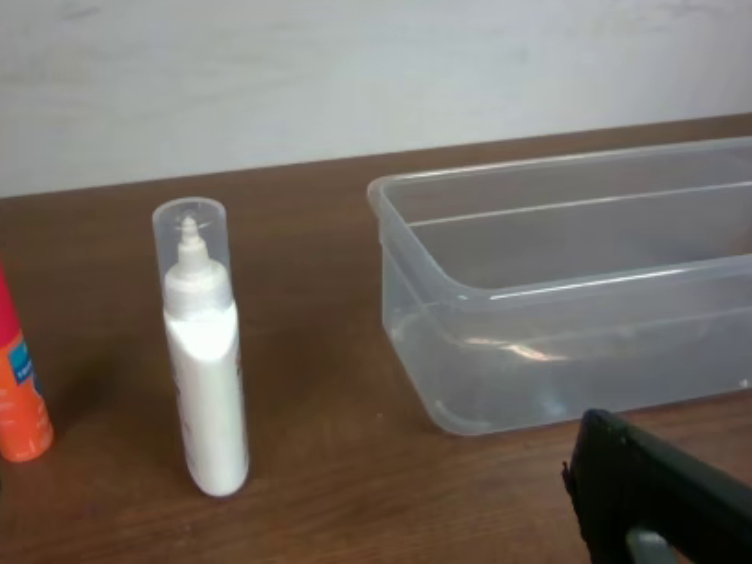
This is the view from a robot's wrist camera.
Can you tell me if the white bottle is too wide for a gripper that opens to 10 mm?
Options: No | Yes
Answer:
Yes
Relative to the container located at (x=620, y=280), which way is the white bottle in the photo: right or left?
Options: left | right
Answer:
left
